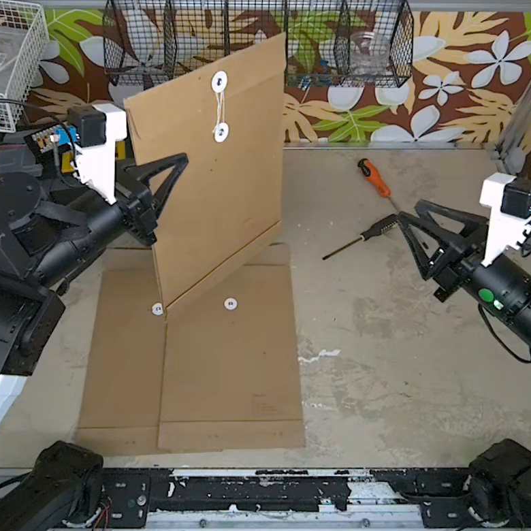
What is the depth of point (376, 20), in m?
0.973
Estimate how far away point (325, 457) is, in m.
0.800
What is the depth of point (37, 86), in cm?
112.9
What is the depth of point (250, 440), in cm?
81.4
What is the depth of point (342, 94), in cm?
116.7
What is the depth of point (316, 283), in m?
1.010
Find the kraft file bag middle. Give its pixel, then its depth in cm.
(231, 370), 88.9 cm
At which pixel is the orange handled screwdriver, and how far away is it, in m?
(374, 178), 1.140 m
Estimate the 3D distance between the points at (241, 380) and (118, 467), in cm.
23.6
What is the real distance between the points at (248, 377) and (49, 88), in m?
0.761
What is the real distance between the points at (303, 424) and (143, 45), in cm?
77.0
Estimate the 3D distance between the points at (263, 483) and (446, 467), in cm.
29.4
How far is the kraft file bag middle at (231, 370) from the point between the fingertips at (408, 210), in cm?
47.0
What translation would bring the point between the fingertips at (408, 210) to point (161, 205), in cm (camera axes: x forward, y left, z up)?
-4.7, 28.6, 0.6
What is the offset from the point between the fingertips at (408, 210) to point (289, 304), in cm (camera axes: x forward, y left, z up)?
37.6, 10.5, -19.5
